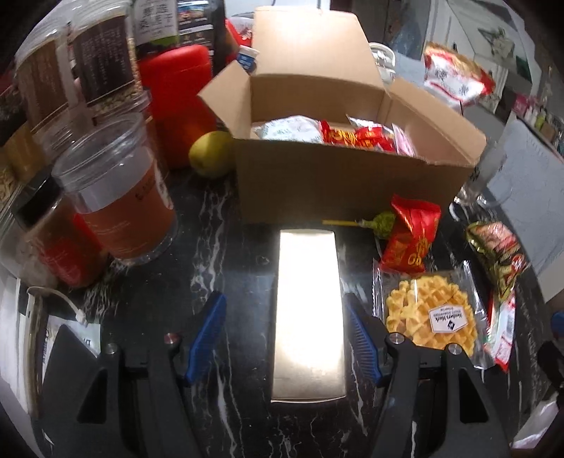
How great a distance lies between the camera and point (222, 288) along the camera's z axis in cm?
16.0

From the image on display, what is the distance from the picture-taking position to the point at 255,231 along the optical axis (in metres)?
0.194

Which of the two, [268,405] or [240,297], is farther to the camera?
[240,297]

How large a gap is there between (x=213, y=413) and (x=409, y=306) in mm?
155

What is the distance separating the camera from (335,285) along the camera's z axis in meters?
0.111

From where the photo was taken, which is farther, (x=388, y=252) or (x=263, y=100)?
(x=263, y=100)

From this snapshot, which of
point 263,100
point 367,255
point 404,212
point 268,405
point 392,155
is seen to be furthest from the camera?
point 263,100

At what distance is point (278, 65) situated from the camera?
26.5cm

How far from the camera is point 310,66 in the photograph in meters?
0.269

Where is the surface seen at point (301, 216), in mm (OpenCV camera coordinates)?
(18, -19, 187)

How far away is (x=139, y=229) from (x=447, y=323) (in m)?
0.242

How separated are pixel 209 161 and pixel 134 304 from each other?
0.155 metres

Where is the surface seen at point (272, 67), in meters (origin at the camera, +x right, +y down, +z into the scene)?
(-0.014, -0.272, 0.264)

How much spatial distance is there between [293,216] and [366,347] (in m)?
0.132

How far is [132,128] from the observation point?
10.3 cm

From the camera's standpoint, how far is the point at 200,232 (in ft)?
0.627

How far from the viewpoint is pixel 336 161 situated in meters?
0.139

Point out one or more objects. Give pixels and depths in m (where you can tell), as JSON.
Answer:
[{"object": "cardboard box", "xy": [353, 190], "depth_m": 0.162}, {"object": "gold box", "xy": [308, 310]}, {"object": "black counter", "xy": [219, 243], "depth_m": 0.185}]
